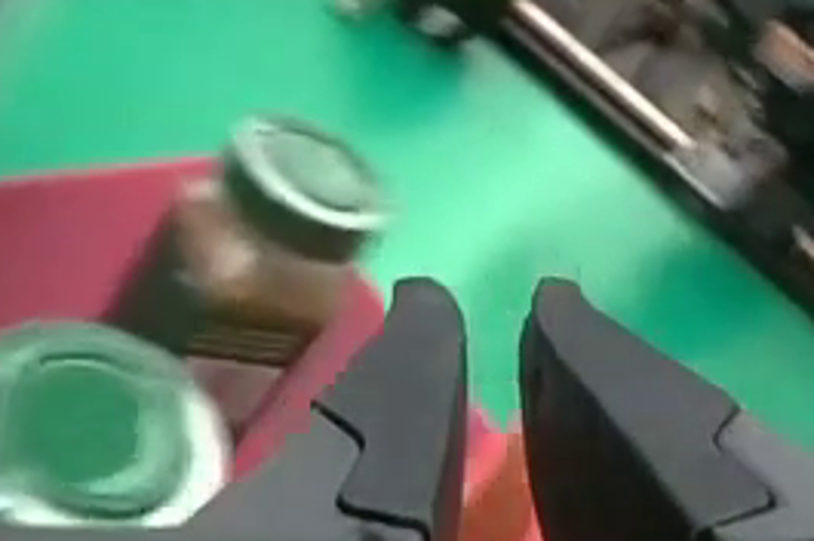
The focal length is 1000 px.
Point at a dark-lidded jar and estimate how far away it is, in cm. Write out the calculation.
Pixel: (238, 287)
Opposite edges: (180, 193), (333, 322)
Apparent size = √((333 - 180)² + (322 - 193)²) = 200 px
Physical size ≈ 5.2 cm
Distance = focal length · physical size / apparent size = 1000 · 5.2 / 200 = 26.0 cm
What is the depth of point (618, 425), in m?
0.071
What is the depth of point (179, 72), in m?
0.492
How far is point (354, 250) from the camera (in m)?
0.253
